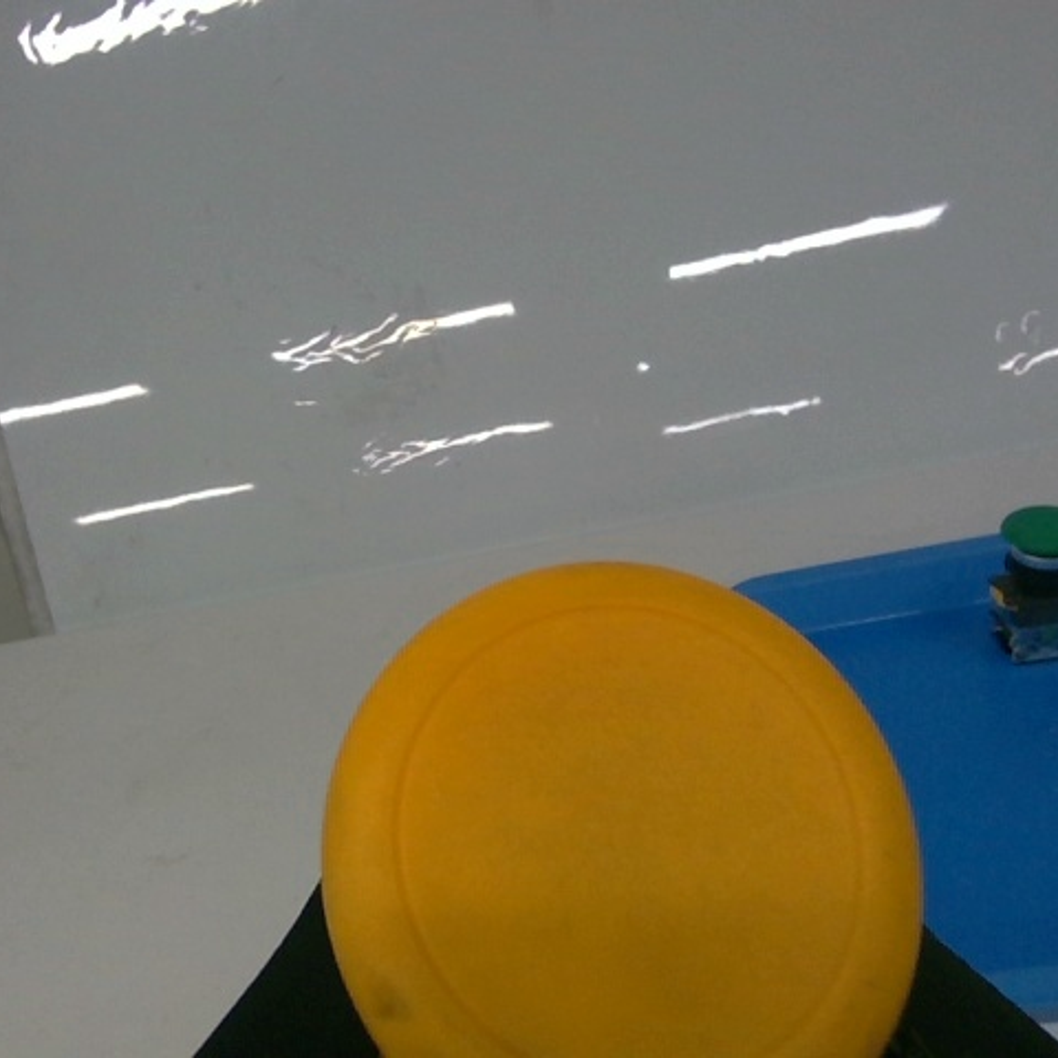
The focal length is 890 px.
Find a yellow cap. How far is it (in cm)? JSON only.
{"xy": [622, 821], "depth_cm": 6.6}
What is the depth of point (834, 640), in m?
0.506
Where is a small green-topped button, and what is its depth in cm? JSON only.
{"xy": [1037, 530], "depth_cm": 42.9}
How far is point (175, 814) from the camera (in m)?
0.518
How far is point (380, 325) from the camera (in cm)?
69.0
